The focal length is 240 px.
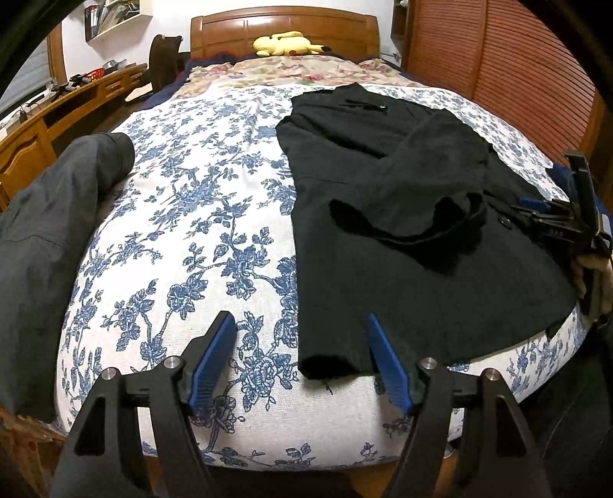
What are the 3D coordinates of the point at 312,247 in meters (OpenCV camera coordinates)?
(0.008, -0.008, 0.151)

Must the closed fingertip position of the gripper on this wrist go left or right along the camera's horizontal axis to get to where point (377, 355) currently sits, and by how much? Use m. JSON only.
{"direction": "right", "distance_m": 0.036}

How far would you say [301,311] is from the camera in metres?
0.121

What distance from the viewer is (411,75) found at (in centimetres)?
108.8

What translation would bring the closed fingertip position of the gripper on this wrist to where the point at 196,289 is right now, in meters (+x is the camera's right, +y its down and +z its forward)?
(-0.065, -0.017, 0.011)

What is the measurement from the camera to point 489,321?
0.411 feet

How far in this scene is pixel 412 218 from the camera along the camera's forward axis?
17.1 centimetres

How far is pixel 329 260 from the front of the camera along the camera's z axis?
0.148 meters

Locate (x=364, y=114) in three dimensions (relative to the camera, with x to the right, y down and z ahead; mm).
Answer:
(120, -270, 369)

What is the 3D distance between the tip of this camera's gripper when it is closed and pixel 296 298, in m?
0.015

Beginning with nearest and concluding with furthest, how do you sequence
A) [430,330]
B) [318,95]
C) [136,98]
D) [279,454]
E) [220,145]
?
[279,454] → [430,330] → [220,145] → [318,95] → [136,98]

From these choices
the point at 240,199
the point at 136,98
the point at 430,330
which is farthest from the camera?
the point at 136,98

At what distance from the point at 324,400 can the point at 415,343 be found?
61 millimetres

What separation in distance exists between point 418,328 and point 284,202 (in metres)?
0.151

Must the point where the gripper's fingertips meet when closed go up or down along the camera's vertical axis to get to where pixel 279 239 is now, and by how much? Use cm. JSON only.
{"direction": "up", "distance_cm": 5.0}

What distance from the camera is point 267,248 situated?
0.173 m

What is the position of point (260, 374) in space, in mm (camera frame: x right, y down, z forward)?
(-19, 56, 106)

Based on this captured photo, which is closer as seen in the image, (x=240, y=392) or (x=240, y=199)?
(x=240, y=392)

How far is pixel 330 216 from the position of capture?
17.3 cm

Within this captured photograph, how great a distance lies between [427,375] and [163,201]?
0.891ft

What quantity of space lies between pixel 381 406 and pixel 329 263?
0.294 feet

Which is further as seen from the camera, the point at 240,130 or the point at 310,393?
the point at 240,130

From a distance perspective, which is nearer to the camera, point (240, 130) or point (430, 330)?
point (430, 330)

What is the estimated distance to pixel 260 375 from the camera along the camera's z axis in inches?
4.17

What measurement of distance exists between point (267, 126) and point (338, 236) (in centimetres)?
30.0

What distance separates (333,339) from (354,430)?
51 millimetres

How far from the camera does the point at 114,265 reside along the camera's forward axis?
155mm
